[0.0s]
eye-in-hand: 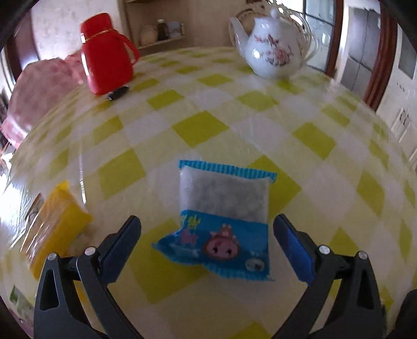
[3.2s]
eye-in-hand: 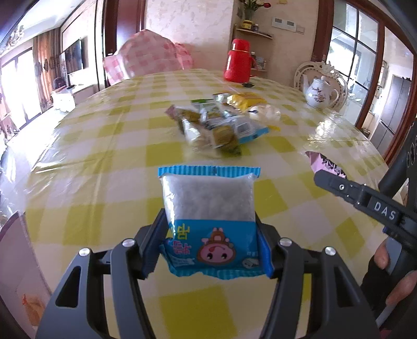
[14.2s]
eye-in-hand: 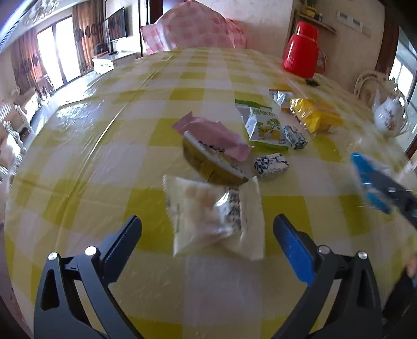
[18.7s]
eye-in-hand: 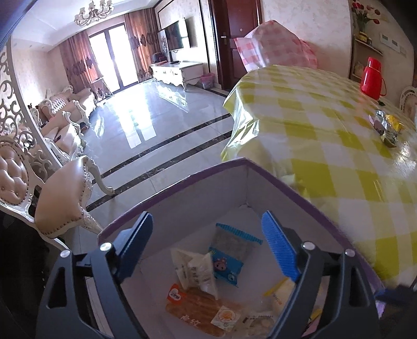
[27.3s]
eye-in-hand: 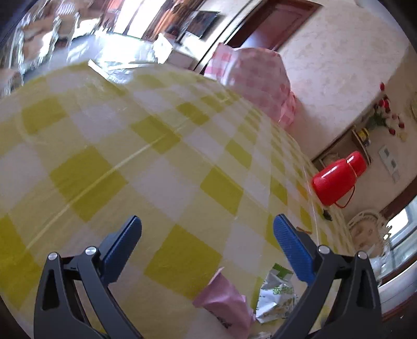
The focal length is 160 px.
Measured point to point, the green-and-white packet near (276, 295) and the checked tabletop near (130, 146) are 22.0 cm apart.
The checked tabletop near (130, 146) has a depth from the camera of 16.0 cm.
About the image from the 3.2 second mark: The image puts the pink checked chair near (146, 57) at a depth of 95.4 cm.
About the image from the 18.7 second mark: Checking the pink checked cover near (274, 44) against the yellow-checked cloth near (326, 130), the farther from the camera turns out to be the pink checked cover.
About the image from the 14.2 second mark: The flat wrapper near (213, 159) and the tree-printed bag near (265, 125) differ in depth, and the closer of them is the flat wrapper.
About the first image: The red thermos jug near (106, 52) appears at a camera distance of 25.1 cm.
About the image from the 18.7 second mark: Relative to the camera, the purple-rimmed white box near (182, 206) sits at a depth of 22.7 cm.
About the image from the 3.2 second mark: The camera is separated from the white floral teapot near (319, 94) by 53.5 cm.
